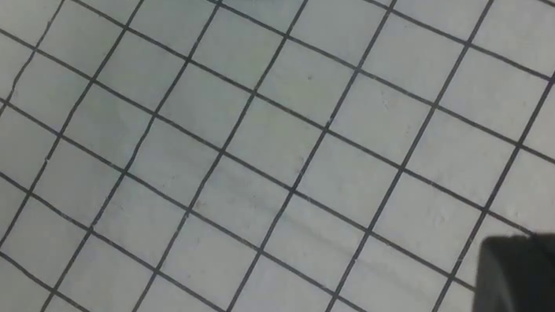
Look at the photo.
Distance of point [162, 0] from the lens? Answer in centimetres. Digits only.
44.4
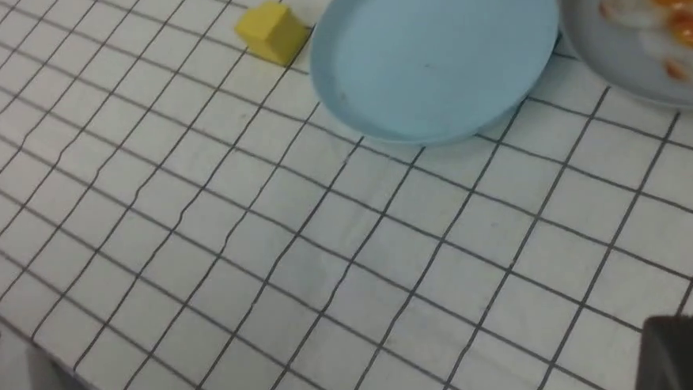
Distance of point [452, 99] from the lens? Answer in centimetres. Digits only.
50.3
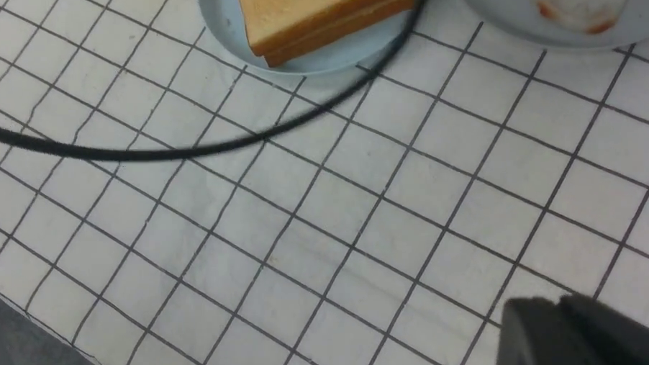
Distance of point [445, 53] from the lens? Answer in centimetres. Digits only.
47.1
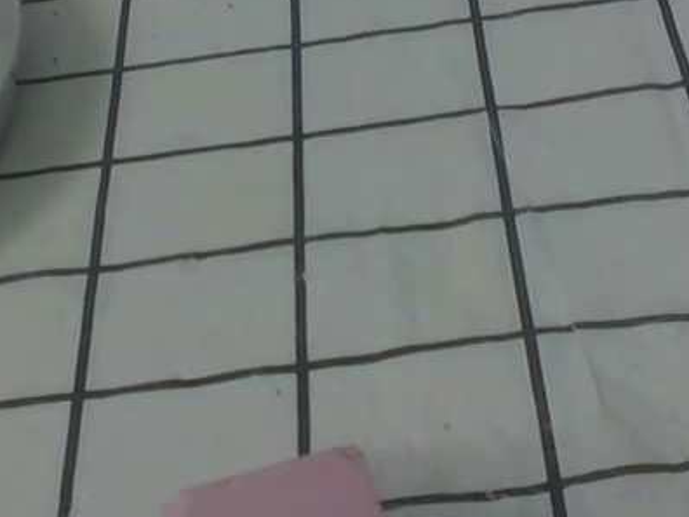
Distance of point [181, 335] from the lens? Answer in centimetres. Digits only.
34.3
